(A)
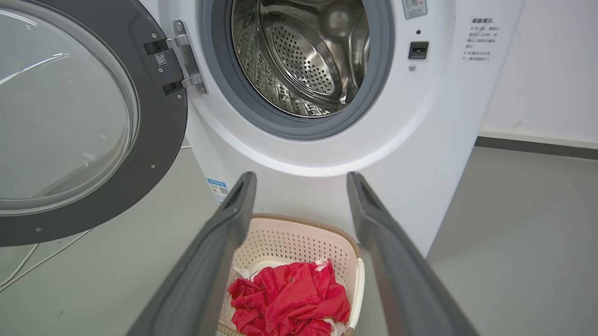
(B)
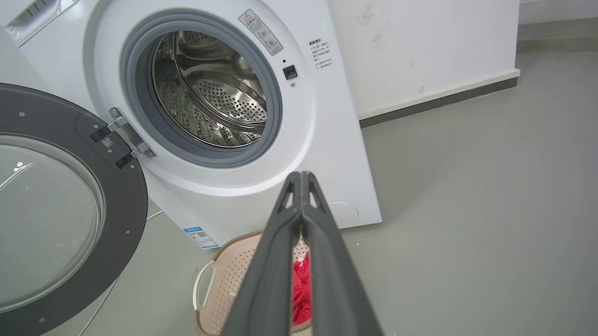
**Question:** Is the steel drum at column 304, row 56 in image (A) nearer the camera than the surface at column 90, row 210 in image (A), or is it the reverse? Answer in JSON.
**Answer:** {"result": "surface at column 90, row 210 in image (A)"}

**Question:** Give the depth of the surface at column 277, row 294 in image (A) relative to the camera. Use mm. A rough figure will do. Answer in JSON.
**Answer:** {"result_mm": 496}

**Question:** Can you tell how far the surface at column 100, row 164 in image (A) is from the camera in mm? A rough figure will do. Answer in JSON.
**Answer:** {"result_mm": 409}

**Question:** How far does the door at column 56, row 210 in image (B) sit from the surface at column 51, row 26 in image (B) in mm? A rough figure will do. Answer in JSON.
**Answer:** {"result_mm": 351}

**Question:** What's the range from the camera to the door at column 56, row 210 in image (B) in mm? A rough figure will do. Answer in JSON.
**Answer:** {"result_mm": 429}

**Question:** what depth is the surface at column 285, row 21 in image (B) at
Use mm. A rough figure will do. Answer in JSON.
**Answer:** {"result_mm": 369}

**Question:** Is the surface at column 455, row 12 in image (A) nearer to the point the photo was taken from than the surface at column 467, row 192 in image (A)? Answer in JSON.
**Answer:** {"result": true}

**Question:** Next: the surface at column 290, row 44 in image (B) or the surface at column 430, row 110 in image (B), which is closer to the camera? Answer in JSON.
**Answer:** {"result": "surface at column 290, row 44 in image (B)"}

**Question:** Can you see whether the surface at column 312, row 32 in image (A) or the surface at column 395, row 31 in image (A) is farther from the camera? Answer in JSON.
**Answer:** {"result": "surface at column 312, row 32 in image (A)"}

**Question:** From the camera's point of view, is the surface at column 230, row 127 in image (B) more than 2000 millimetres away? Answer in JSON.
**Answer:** {"result": false}

